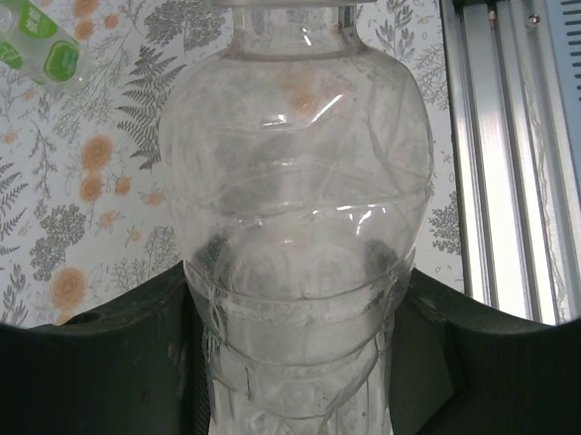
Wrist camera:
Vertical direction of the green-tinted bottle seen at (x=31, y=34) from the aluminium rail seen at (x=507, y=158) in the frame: up
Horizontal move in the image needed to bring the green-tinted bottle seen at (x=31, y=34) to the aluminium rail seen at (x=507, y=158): right.
